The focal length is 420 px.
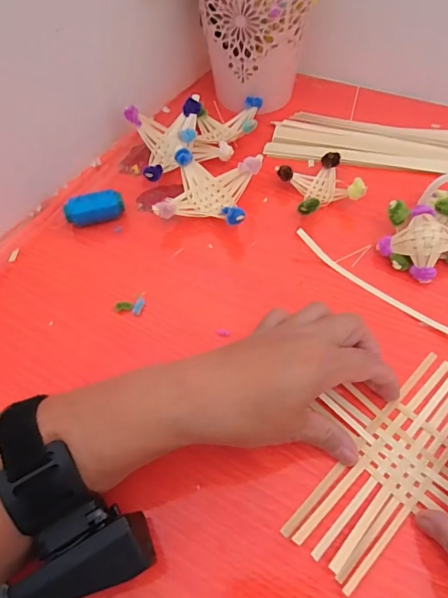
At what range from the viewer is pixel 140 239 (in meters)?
0.397

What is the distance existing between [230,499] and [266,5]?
429 millimetres

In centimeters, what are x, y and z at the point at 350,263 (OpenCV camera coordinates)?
(11.0, -3.1, 36.9)

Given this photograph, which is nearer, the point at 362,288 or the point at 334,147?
the point at 362,288

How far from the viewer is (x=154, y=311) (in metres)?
0.349

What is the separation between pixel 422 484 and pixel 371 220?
0.772 ft

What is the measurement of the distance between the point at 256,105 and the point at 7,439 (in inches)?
16.38

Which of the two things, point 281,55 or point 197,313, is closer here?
point 197,313

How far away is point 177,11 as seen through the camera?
46.0 cm

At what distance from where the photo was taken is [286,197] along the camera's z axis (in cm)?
42.3

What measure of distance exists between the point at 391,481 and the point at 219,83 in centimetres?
44.4

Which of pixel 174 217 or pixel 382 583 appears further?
pixel 174 217

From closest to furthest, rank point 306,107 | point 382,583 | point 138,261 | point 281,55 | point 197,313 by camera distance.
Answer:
point 382,583, point 197,313, point 138,261, point 281,55, point 306,107

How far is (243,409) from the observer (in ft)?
0.749

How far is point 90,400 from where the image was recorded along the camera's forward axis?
0.226 meters

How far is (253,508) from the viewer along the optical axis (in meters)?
0.262

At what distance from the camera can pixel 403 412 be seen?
0.292 meters

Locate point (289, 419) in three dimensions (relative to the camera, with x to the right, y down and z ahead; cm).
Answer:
(3.7, 6.8, 24.1)

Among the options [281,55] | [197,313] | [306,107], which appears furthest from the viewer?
[306,107]

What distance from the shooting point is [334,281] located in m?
0.356

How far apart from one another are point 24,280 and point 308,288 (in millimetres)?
250

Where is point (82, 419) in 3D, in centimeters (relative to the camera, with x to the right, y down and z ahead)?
(-7.3, 6.2, 21.7)

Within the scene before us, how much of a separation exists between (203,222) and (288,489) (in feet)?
0.803
